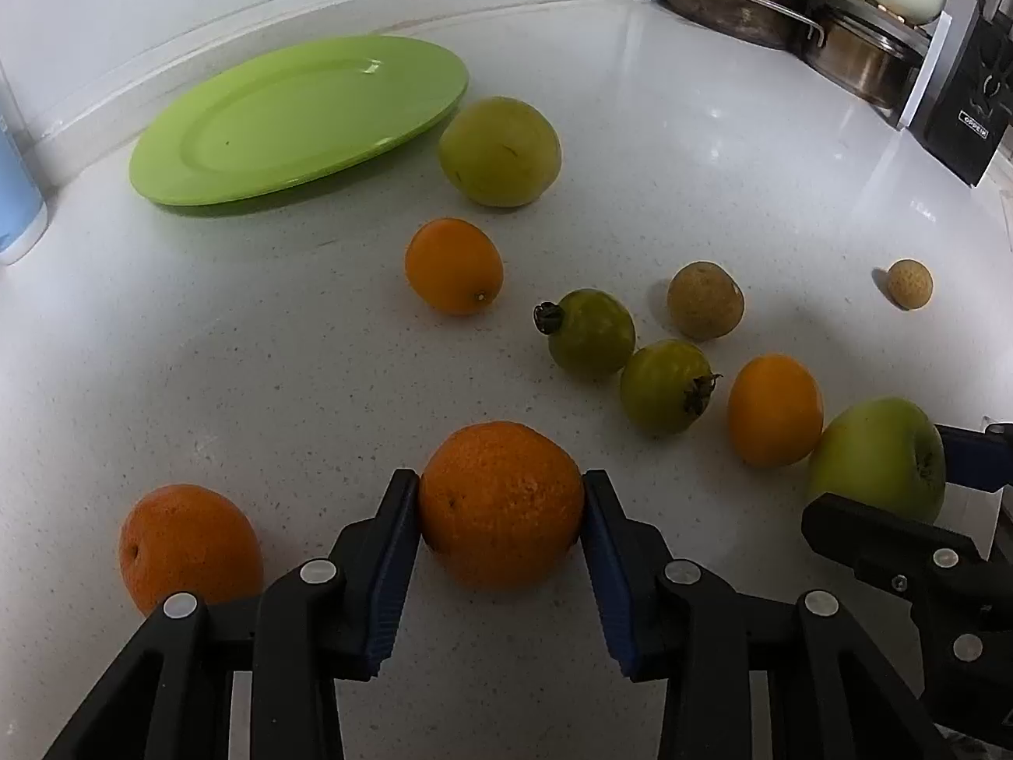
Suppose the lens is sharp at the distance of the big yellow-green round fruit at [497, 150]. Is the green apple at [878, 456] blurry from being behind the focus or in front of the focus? In front of the focus
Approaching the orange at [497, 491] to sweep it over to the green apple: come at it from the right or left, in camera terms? Left
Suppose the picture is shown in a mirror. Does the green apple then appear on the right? No
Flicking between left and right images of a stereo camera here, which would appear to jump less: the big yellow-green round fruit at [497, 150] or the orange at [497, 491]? The big yellow-green round fruit
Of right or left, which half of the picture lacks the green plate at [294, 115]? Right
